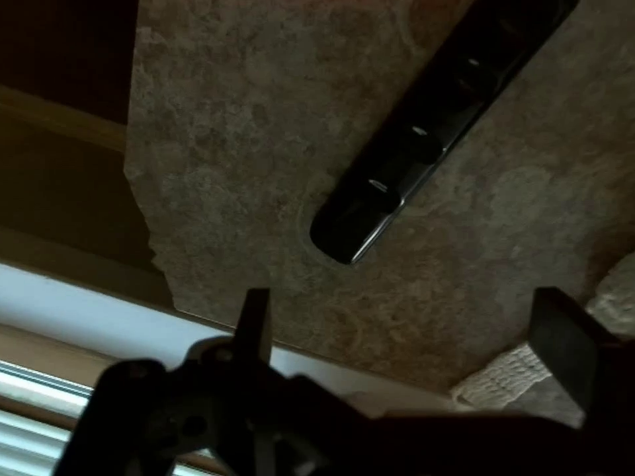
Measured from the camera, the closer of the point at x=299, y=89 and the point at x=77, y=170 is the point at x=299, y=89.
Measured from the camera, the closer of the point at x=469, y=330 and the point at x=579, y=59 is the point at x=579, y=59.
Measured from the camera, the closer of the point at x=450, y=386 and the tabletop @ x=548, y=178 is the tabletop @ x=548, y=178.
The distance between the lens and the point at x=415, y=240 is 0.38 meters.
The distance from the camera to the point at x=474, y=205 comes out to 0.35 meters.
